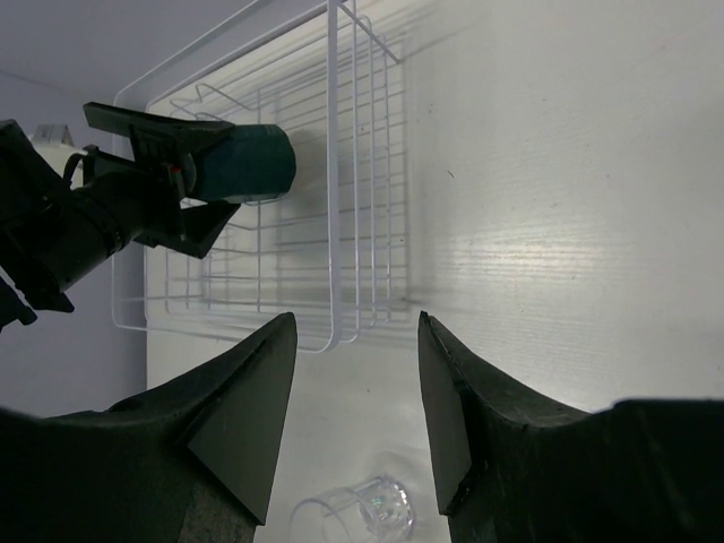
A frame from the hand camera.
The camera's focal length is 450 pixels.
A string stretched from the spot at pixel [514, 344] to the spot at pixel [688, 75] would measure 223 mm.
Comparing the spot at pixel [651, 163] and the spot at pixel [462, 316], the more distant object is the spot at pixel [462, 316].
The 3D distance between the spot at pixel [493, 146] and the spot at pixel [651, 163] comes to 119 mm.
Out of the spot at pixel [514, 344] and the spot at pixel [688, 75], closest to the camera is the spot at pixel [688, 75].
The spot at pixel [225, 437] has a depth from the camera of 81 mm.
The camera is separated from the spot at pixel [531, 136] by 355 mm.
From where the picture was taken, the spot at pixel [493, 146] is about 375 mm away.
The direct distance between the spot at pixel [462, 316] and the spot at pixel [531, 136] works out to 160 mm.
